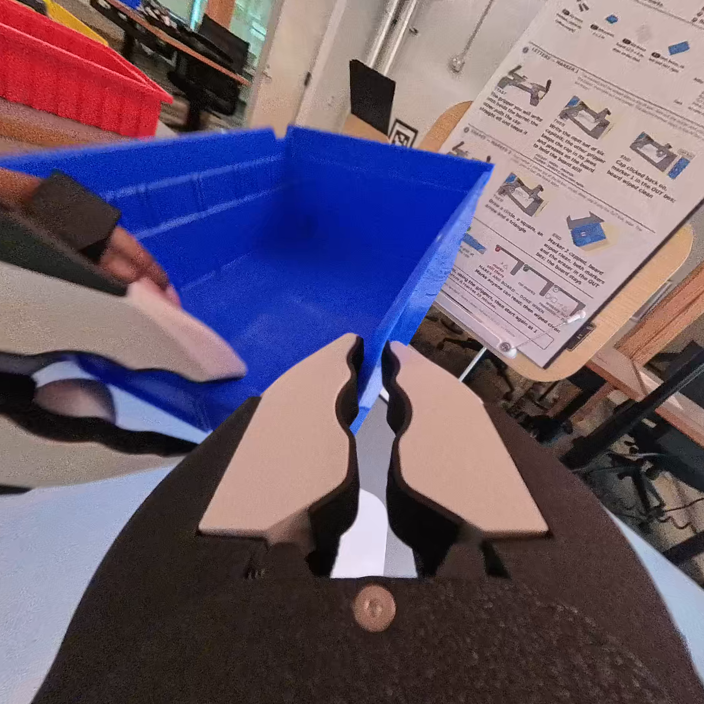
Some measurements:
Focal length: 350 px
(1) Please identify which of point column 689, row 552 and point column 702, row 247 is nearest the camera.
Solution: point column 689, row 552
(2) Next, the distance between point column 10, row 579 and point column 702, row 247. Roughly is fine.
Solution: ~641 cm
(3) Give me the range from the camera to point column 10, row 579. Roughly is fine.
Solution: ~20 cm
